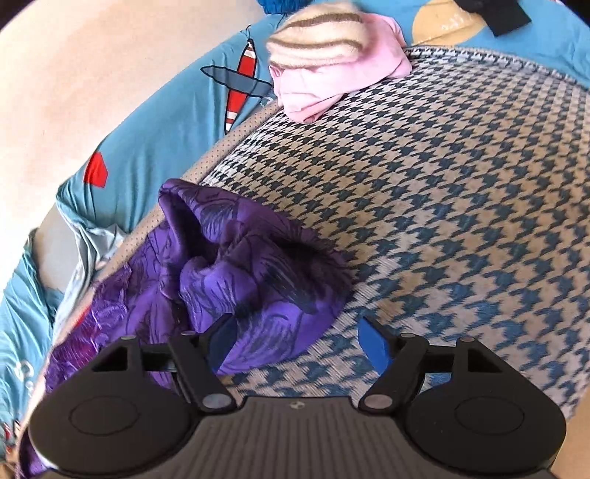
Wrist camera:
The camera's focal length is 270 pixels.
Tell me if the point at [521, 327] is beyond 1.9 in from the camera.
yep

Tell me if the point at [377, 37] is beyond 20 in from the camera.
nope

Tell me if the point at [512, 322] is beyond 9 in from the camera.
nope

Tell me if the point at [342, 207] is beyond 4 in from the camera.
yep

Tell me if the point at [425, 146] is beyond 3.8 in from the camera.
yep

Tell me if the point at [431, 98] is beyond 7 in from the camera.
yep

